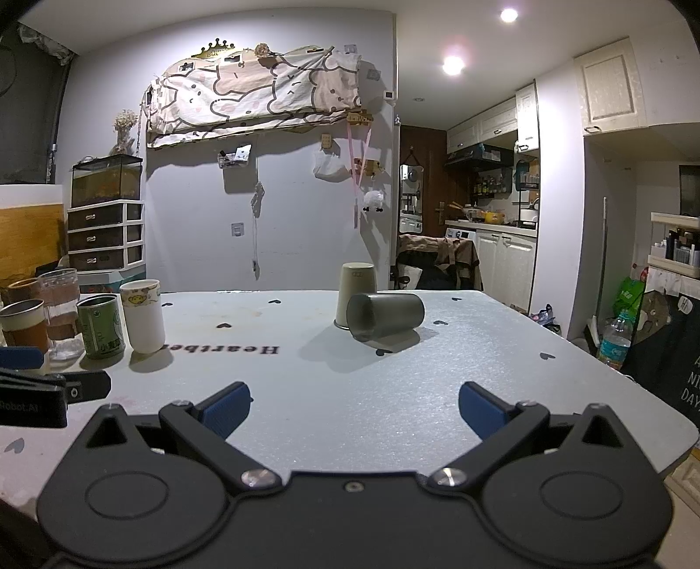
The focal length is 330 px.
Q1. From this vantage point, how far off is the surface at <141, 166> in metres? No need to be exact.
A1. 1.12

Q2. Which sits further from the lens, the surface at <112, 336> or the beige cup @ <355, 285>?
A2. beige cup @ <355, 285>

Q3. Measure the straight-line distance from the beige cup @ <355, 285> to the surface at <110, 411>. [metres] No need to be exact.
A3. 0.47

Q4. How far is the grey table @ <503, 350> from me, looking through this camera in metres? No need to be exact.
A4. 0.46

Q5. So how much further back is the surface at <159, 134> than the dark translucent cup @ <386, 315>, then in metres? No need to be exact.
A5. 0.59

